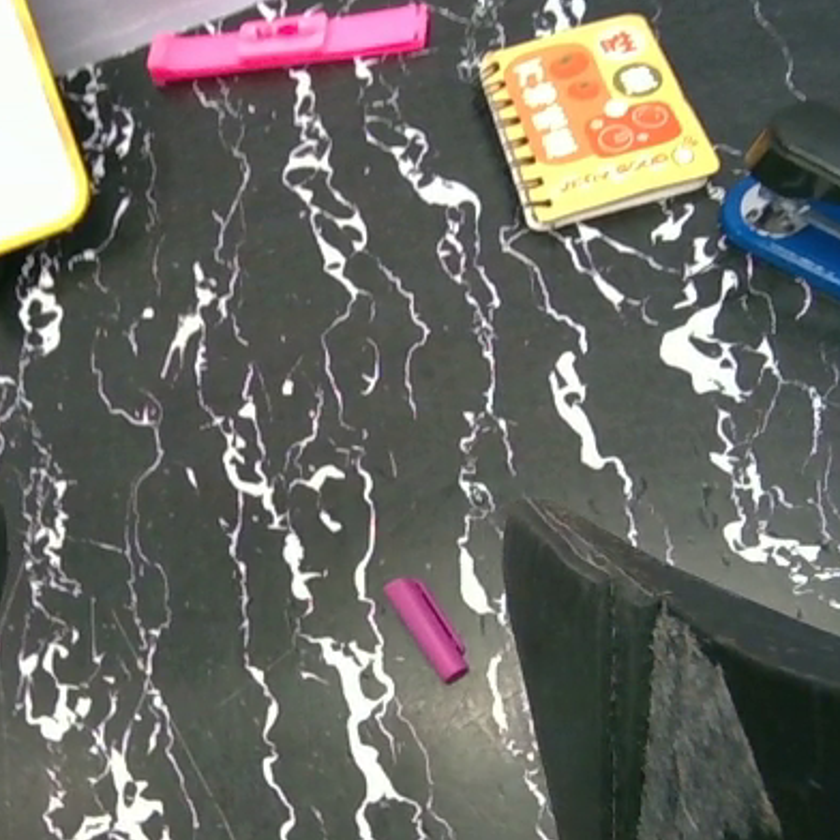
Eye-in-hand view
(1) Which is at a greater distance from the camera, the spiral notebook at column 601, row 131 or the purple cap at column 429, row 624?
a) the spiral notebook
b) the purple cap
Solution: a)
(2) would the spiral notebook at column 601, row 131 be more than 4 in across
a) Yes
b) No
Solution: b)
